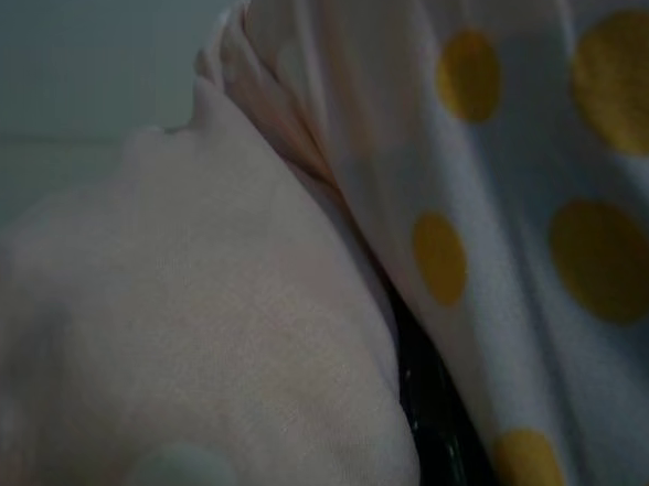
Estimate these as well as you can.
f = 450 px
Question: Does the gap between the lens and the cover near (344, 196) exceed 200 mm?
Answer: no

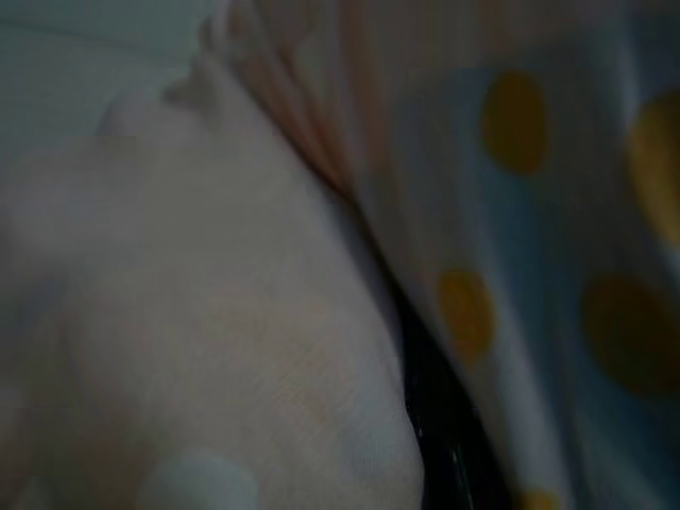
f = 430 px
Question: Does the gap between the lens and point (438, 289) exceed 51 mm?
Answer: yes

